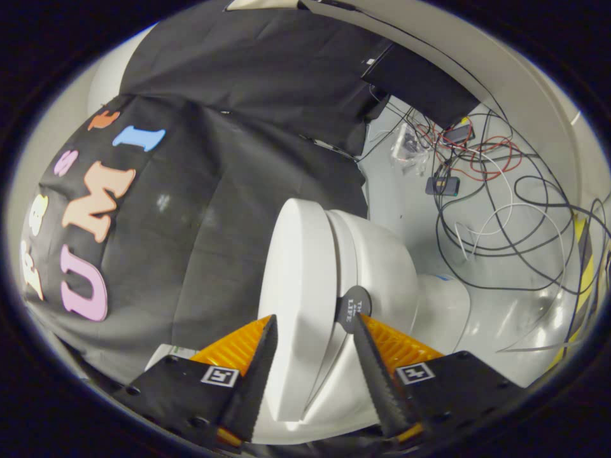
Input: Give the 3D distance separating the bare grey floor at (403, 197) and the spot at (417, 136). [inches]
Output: ~9.9 inches
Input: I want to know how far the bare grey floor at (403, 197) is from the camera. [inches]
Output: ~25.2 inches
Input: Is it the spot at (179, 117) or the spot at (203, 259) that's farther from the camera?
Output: the spot at (179, 117)
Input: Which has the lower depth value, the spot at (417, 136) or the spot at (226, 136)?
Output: the spot at (417, 136)
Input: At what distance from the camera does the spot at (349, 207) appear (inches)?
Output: ~37.5 inches
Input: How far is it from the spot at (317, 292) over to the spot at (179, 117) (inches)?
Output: ~44.9 inches
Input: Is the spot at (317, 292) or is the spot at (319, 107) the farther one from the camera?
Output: the spot at (319, 107)
